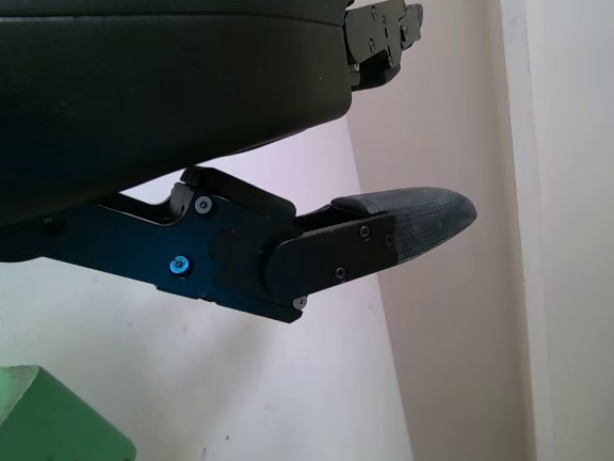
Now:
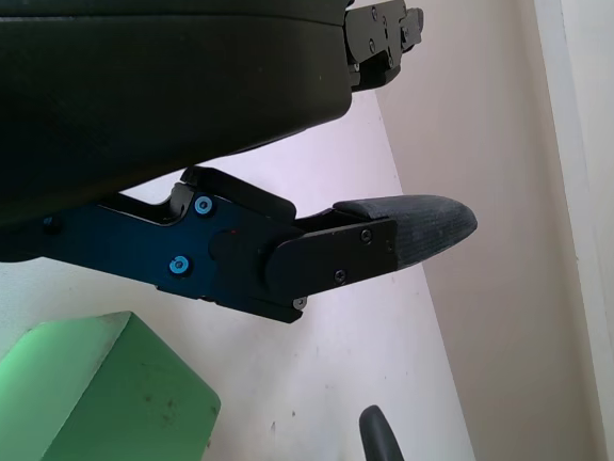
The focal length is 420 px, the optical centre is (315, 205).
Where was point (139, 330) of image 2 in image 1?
[47, 386]
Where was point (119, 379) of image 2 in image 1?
[17, 443]
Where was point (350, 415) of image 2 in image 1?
[287, 441]
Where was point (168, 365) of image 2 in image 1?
[79, 420]
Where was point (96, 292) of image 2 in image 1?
[16, 325]
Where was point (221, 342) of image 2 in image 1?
[154, 369]
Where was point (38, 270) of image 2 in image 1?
out of view
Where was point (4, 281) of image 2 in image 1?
out of view
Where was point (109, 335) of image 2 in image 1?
[11, 393]
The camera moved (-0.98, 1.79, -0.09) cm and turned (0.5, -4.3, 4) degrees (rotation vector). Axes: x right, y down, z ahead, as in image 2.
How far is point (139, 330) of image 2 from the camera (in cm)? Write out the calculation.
In image 1: (47, 386)
Lens distortion: small
Without the rotation = (47, 386) rotated by (-0.5, 4.3, -4) degrees = (101, 399)
Disparity in y = 399 - 330 = 69 px
Pixels from centre = 399 - 205 = 194 px
Depth = (focal length · move down - pixels from centre · move ahead) / disparity = (420 · 1.79 - 194 · (-0.09)) / 69 = (751.8 - (-17.46)) / 69 = 769.26 / 69 = 11.1 cm
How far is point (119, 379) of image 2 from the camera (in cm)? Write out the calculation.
In image 1: (17, 443)
Lens distortion: small
Without the rotation = (17, 443) rotated by (-0.5, 4.3, -4) degrees = (77, 455)
Disparity in y = 455 - 379 = 76 px
Pixels from centre = 455 - 205 = 250 px
Depth = (focal length · move down - pixels from centre · move ahead) / disparity = (420 · 1.79 - 250 · (-0.09)) / 76 = (751.8 - (-22.5)) / 76 = 774.3 / 76 = 10.2 cm
